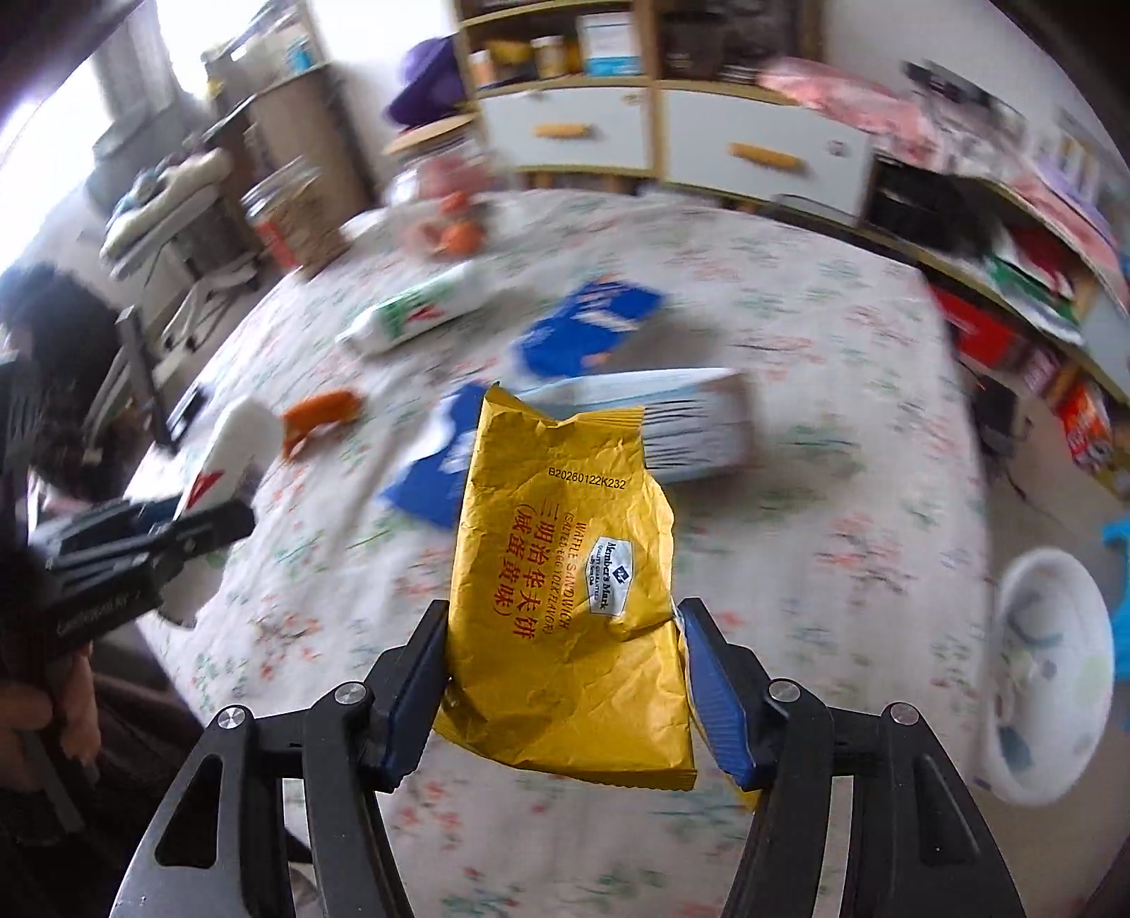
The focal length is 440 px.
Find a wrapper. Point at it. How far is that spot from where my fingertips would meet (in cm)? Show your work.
Where the fingertips would meet: pixel (571, 616), depth ~ 12.9 cm
Wrapper: pixel (566, 587), depth ~ 11.1 cm
Ahead = object depth - fingertip depth = 11.1 - 12.9 = -1.8 cm
Right of the fingertips ~ -0.2 cm
Down from the fingertips ~ -1.3 cm
Total distance = sqrt(ahead**2 + right**2 + down**2) = sqrt((-1.8)**2 + (-0.2)**2 + (-1.3)**2) = 2.2 cm
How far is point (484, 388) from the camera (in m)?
0.245
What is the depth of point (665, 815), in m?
0.142
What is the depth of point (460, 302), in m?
0.283
